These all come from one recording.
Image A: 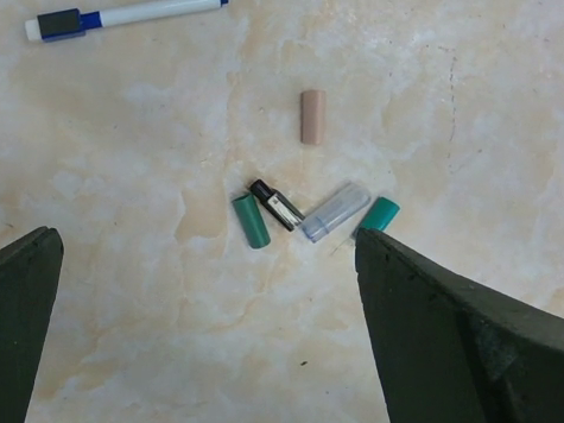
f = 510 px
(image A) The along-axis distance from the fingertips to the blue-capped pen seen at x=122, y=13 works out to 6.6 inches.
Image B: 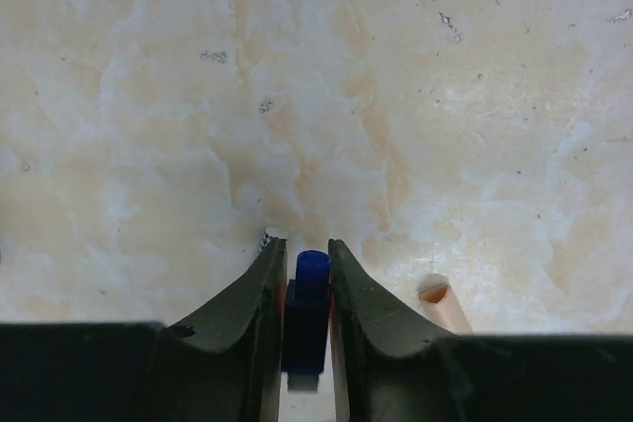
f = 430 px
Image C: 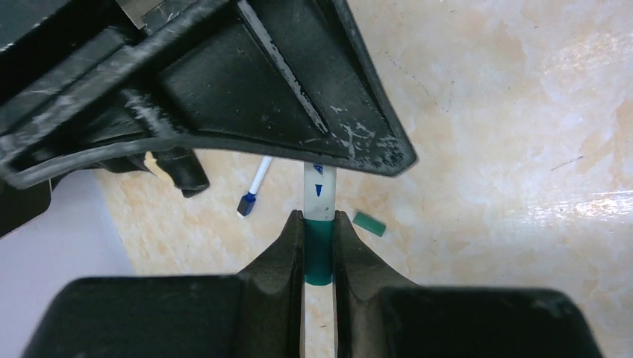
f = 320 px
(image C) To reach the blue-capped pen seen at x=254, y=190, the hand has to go left.
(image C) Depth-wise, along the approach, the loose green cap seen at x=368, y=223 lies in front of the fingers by 3.2 inches.
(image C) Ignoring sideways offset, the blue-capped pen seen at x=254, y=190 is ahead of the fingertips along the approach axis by 5.6 inches.
